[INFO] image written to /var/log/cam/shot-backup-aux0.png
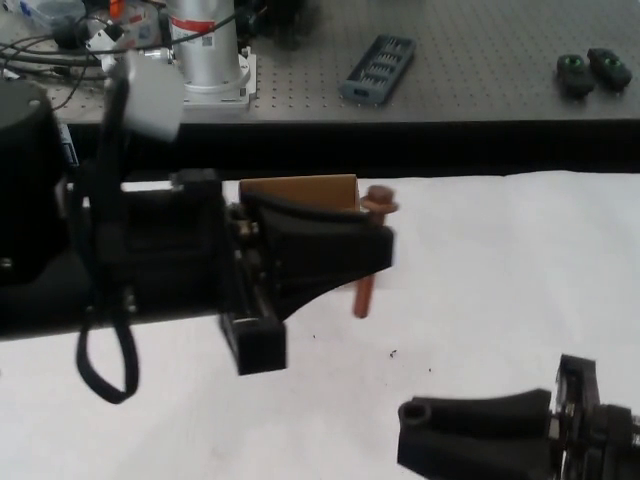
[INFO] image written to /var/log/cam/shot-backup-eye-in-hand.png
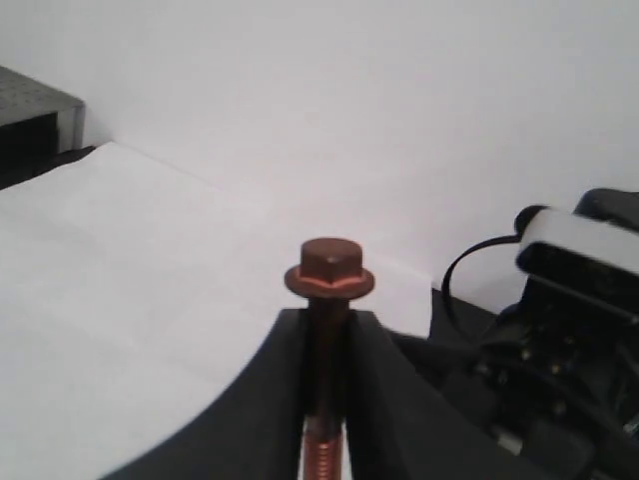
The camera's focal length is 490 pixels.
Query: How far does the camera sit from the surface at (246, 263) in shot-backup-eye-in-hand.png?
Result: 627 millimeters
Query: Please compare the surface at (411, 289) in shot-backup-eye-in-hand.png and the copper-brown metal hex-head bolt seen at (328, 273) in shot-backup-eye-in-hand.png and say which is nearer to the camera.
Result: the copper-brown metal hex-head bolt seen at (328, 273) in shot-backup-eye-in-hand.png
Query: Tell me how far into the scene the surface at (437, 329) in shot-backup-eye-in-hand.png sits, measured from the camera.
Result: 618 millimeters
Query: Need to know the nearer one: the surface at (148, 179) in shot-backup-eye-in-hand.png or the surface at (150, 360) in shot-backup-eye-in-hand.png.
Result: the surface at (150, 360) in shot-backup-eye-in-hand.png
